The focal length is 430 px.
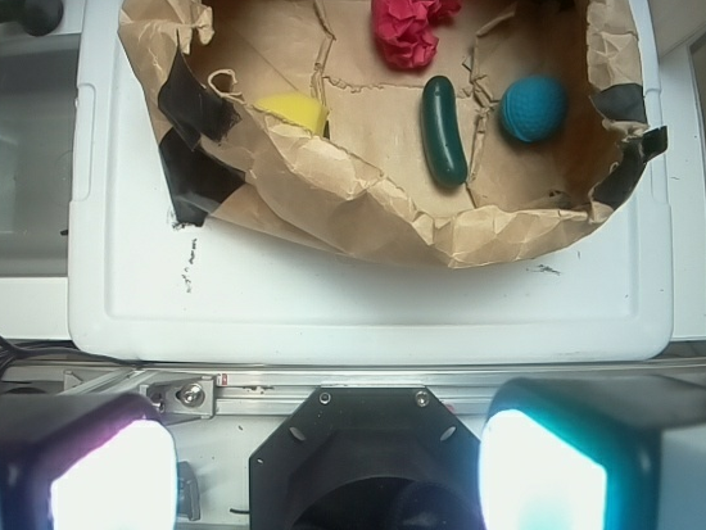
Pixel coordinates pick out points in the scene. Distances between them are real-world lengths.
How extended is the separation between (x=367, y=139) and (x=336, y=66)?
0.182 ft

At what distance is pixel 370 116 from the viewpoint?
282 millimetres

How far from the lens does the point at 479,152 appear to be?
285 millimetres

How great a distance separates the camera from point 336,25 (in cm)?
28.5

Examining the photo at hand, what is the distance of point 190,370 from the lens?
10.91 inches

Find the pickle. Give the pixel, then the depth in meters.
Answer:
[443, 131], 0.267 meters

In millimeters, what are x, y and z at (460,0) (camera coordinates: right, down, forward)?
(75, -182, 289)

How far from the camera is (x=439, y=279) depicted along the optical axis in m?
0.288

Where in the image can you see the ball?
[534, 107]

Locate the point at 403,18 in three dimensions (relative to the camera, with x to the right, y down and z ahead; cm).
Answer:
(3.3, -15.5, 26.5)

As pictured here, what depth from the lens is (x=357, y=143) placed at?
0.917 ft

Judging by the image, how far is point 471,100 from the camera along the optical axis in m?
0.289

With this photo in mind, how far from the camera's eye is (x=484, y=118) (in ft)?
0.942
